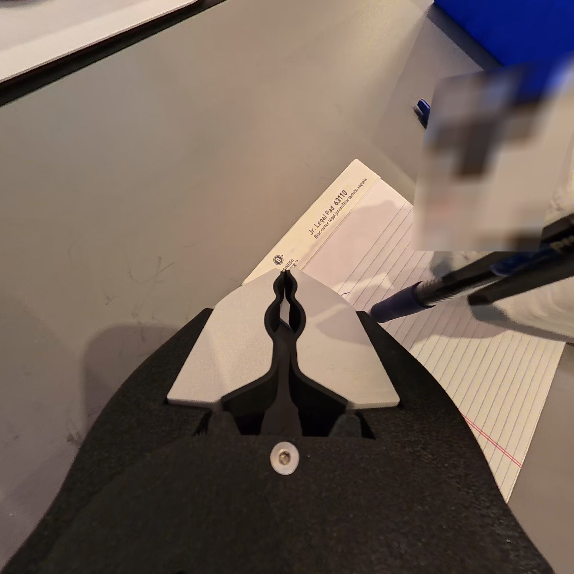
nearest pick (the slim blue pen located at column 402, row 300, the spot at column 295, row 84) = the slim blue pen located at column 402, row 300
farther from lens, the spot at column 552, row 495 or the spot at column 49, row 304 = the spot at column 552, row 495
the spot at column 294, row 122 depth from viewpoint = 18 centimetres
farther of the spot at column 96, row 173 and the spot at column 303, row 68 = the spot at column 303, row 68
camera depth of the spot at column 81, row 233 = 14 centimetres
